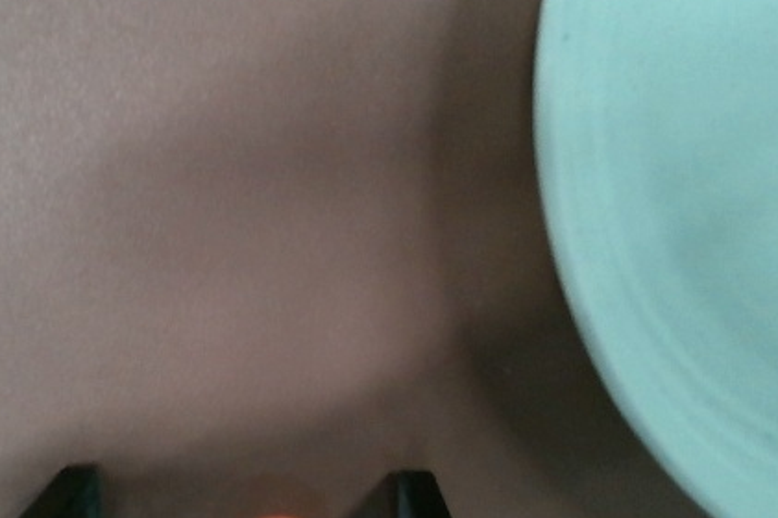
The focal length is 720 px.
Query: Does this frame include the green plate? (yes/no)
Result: yes
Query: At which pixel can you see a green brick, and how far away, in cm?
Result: green brick not found
